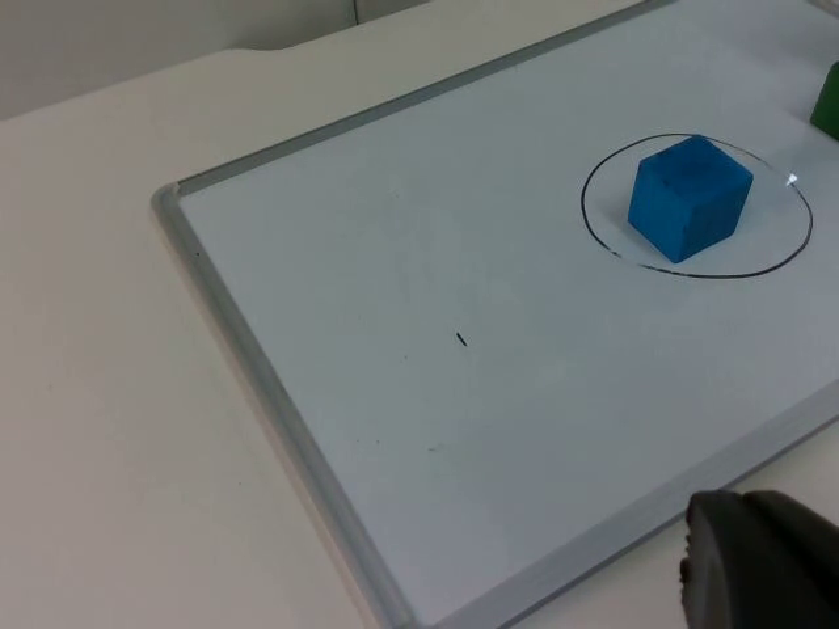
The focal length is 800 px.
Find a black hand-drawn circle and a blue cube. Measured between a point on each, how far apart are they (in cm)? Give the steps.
Black hand-drawn circle: at (660, 136), depth ≈ 59.8 cm
Blue cube: at (691, 189), depth ≈ 48.2 cm
Gap across the image ≈ 6.1 cm
Depth gap = 59.8 − 48.2 = 11.6 cm
Straight-line distance = √(gap across the image² + depth gap²) = √(6.1² + 11.6²) = 13.1 cm
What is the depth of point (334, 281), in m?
0.522
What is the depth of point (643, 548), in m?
0.396
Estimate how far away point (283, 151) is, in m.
0.615
